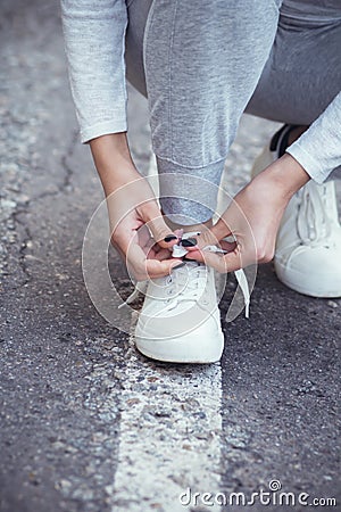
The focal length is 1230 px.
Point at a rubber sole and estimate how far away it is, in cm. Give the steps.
Location: (183, 349)
Edges: (138, 349), (222, 349)
Span in pixels = 222 - 138 = 84 px
Actual span ~ 9.3 cm
Depth = focal length * actual span / span in pixels = 1230 * 9.3 / 84 = 136.2 cm
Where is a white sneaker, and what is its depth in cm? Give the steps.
Location: (181, 318)
Edges: (173, 362), (191, 262)
Span in pixels = sqrt((191 - 173)**2 + (362 - 262)**2) = 102 px
Actual span ~ 11.4 cm
Depth = focal length * actual span / span in pixels = 1230 * 11.4 / 102 = 137.5 cm
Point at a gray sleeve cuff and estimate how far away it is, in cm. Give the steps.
Location: (104, 129)
Edges: (81, 135), (126, 123)
Span in pixels = sqrt((126 - 81)**2 + (135 - 123)**2) = 47 px
Actual span ~ 5.3 cm
Depth = focal length * actual span / span in pixels = 1230 * 5.3 / 47 = 138.7 cm
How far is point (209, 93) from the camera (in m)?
1.320
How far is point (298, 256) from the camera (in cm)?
160.1
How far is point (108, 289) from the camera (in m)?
1.524
